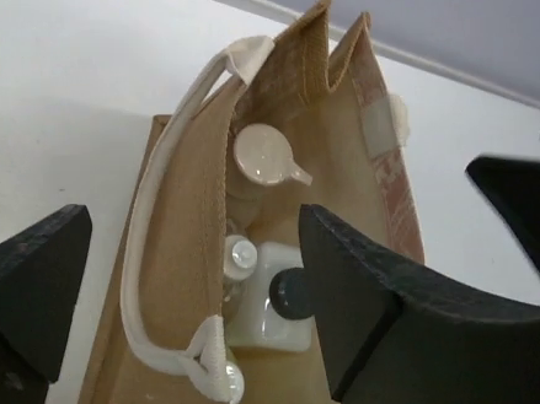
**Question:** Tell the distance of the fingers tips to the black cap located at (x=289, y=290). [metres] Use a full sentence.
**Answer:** The distance from the fingertips to the black cap located at (x=289, y=290) is 0.202 metres.

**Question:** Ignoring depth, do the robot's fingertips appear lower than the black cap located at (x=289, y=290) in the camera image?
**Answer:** No.

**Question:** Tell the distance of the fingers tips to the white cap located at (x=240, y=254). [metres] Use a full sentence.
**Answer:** The distance from the fingertips to the white cap located at (x=240, y=254) is 0.173 metres.

